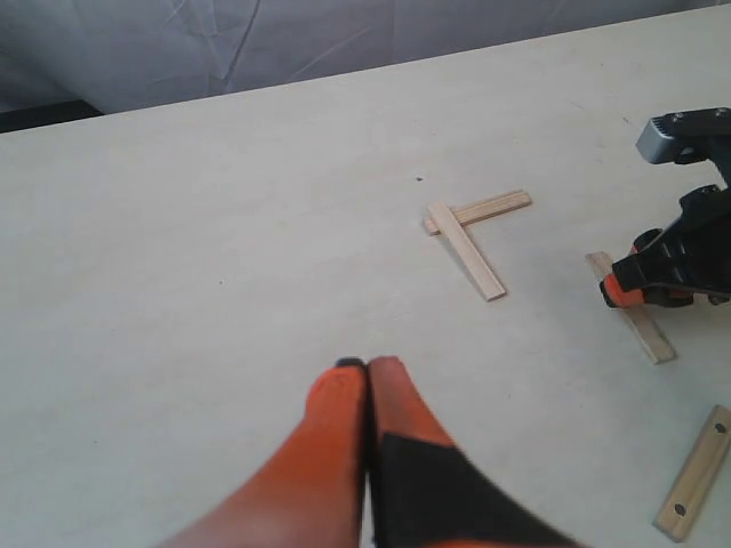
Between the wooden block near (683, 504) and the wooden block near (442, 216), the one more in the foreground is the wooden block near (683, 504).
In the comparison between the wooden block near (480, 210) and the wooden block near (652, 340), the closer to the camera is the wooden block near (652, 340).
